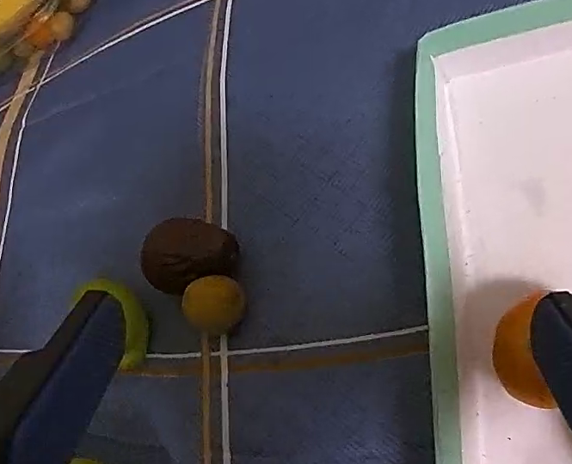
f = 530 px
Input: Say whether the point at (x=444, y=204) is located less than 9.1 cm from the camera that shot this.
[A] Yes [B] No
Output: B
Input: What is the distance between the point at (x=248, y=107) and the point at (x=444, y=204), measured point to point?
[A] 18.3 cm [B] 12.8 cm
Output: B
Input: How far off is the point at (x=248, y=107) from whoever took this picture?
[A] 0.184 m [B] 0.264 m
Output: B
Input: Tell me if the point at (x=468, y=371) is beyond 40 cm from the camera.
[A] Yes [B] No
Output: B
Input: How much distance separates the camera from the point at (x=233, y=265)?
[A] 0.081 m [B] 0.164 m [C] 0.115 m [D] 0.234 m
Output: D
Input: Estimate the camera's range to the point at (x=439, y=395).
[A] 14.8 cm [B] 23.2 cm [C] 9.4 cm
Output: A
